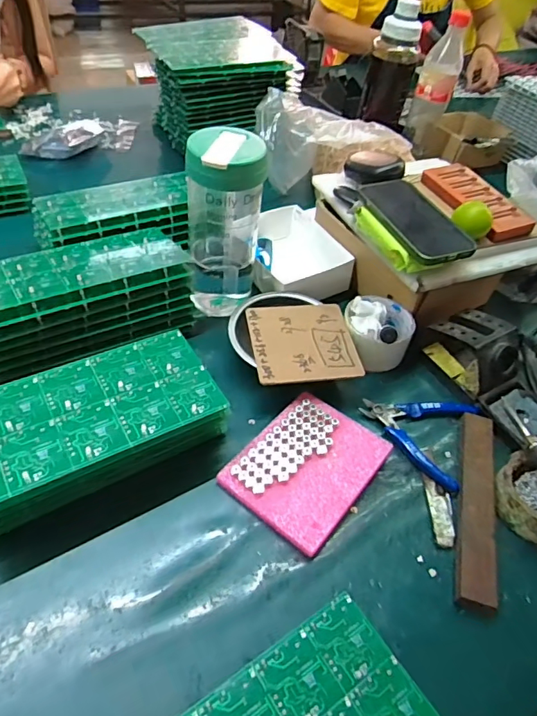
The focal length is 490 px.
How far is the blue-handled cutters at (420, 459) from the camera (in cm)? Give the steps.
Edges: (359, 411), (482, 411)
Physical span across the line of sight: about 12.9 cm
Span in the image = 482 - 359 = 123 px
Distance = focal length * physical span / span in the image = 490 * 12.9 / 123 = 51.4 cm
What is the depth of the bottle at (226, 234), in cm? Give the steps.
Edges: (226, 126), (226, 316)
Physical span across the line of sight: about 21.6 cm
Span in the image = 316 - 126 = 190 px
Distance = focal length * physical span / span in the image = 490 * 21.6 / 190 = 55.7 cm
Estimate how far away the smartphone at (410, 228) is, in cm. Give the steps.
Edges: (372, 183), (455, 260)
Physical span across the line of sight: about 12.9 cm
Span in the image = sqrt((455 - 372)^2 + (260 - 183)^2) = 113 px
Distance = focal length * physical span / span in the image = 490 * 12.9 / 113 = 55.9 cm
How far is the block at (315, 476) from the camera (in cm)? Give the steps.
Edges: (341, 412), (260, 520)
Physical span across the line of sight: about 12.8 cm
Span in the image = sqrt((341 - 260)^2 + (520 - 412)^2) = 135 px
Distance = focal length * physical span / span in the image = 490 * 12.8 / 135 = 46.5 cm
